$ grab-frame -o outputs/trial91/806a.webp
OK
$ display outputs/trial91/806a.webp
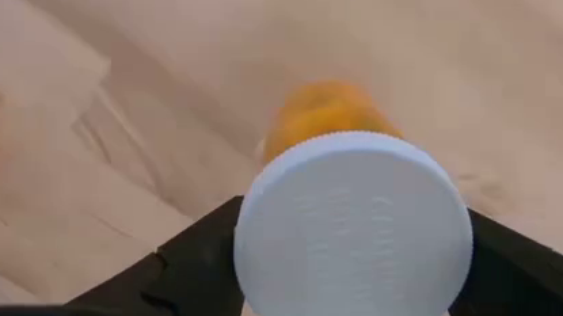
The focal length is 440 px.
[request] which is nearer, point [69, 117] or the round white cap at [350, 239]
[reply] The round white cap at [350, 239].
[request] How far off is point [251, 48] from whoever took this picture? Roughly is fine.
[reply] 20 centimetres.
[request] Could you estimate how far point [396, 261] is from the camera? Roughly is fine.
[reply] 8 centimetres.
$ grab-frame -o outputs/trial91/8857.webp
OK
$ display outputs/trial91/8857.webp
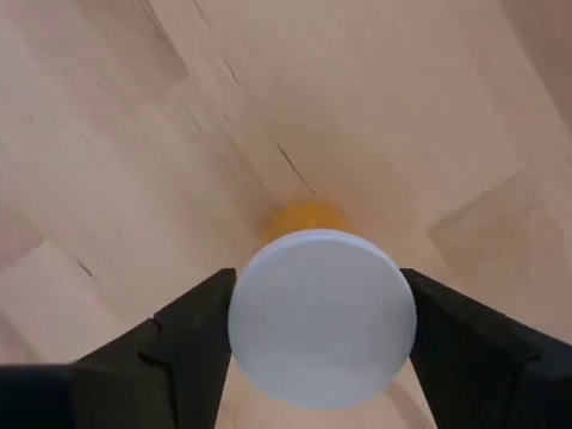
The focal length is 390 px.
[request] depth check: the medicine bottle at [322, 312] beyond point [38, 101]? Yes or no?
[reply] No.
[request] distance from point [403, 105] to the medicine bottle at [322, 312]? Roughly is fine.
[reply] 10 centimetres.
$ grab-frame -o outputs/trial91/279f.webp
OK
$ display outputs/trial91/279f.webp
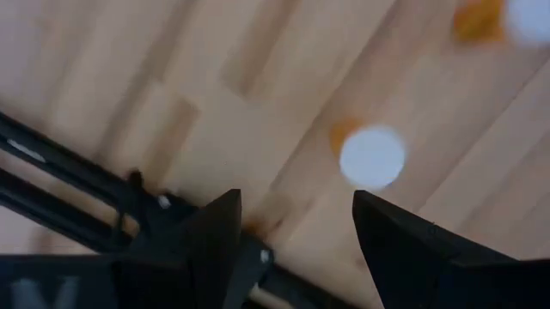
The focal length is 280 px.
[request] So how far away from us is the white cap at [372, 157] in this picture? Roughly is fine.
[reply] 19 centimetres.
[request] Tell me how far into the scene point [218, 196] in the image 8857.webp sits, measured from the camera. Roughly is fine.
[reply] 16 centimetres.
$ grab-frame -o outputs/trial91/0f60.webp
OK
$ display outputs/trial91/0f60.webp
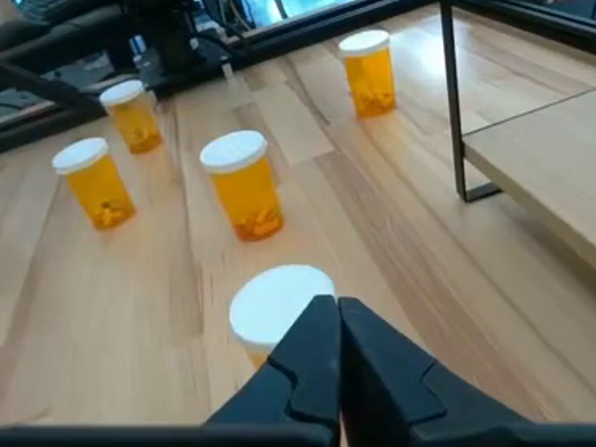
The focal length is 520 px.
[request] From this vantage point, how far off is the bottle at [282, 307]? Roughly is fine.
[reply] 21 centimetres.
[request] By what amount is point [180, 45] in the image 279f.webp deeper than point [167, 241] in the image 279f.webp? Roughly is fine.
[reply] 17 centimetres.
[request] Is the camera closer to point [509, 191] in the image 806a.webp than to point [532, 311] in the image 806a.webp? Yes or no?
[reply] No.
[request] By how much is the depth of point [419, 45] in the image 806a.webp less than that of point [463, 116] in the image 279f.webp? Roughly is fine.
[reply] 5 centimetres.
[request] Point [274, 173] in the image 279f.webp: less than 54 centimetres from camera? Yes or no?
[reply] Yes.
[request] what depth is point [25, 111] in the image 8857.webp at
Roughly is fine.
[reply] 15 centimetres.
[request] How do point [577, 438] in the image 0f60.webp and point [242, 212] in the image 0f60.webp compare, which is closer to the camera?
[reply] Point [577, 438] in the image 0f60.webp.
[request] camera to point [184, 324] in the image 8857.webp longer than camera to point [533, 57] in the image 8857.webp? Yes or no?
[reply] No.
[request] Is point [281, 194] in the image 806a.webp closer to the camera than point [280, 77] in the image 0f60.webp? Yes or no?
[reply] Yes.
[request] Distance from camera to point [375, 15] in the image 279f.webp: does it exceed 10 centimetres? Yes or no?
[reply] Yes.
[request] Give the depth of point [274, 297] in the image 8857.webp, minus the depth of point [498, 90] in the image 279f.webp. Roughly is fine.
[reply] -16 centimetres.
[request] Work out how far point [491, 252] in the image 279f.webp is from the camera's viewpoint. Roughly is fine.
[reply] 6 centimetres.
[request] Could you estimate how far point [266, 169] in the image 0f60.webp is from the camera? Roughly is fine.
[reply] 35 centimetres.
